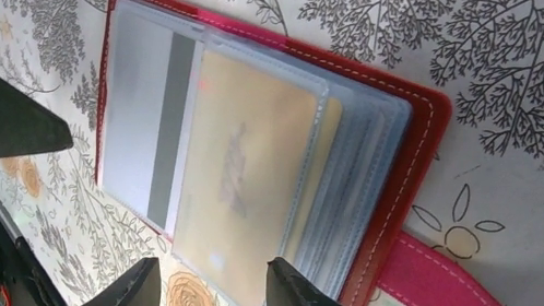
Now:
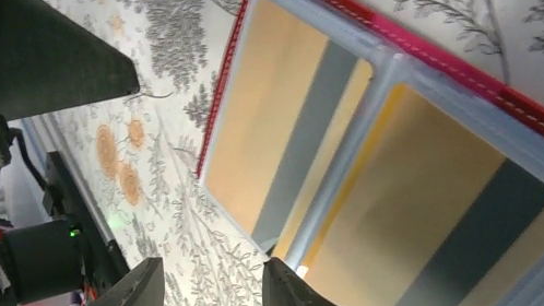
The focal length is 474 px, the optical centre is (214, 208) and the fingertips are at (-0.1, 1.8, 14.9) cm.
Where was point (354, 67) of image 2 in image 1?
[194, 48]
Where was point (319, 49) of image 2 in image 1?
[168, 41]
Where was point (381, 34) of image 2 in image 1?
[205, 22]
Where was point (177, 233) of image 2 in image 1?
[76, 214]
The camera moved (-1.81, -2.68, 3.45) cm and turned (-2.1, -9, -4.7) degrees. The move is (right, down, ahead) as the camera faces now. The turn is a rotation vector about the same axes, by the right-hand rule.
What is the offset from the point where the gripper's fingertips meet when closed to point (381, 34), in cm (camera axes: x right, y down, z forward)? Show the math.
Match in image 1: (205, 22)
Lens distortion: small
Without the rotation = (205, 22) rotated by (2.1, 9, 4.7) degrees = (297, 2)
Parallax in x = 297 - 381 = -84 px
Pixels from centre = 297 - 214 = 83 px
Depth = (focal length × move right - pixels from centre × move ahead) / parallax = (474 × (-1.81) - 83 × 3.45) / (-84) = (-857.94 - 286.35) / (-84) = -1144.29 / (-84) = 13.6 cm
Right of the camera = (x - centre x) × depth / focal length = (381 - 214) × 13.6 / 474 = 4.8 cm
Down from the camera = (y - centre y) × depth / focal length = (34 - 208) × 13.6 / 474 = -5.0 cm
Offset = (right, down, depth) - fingertips = (4.8, -5.0, 13.6) - (-0.1, 1.8, 14.9) = (4.9, -6.8, -1.3) cm
Between the fingers? no
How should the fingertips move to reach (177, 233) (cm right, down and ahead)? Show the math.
Match in image 1: (76, 214)
Lens distortion: small
Without the rotation = (76, 214) rotated by (2.1, 9, 4.7) degrees = (154, 189)
Parallax in y = 189 - 233 = -44 px
Pixels from centre = 189 - 208 = -19 px
Depth = (focal length × move down - pixels from centre × move ahead) / parallax = (474 × (-2.68) - (-19) × 3.45) / (-44) = (-1270.32 - (-65.55)) / (-44) = -1204.77 / (-44) = 27.4 cm
Right of the camera = (x - centre x) × depth / focal length = (177 - 214) × 27.4 / 474 = -2.1 cm
Down from the camera = (y - centre y) × depth / focal length = (233 - 208) × 27.4 / 474 = 1.4 cm
Offset = (right, down, depth) - fingertips = (-2.1, 1.4, 27.4) - (-0.1, 1.8, 14.9) = (-2.0, -0.4, 12.5) cm
Between the fingers? no
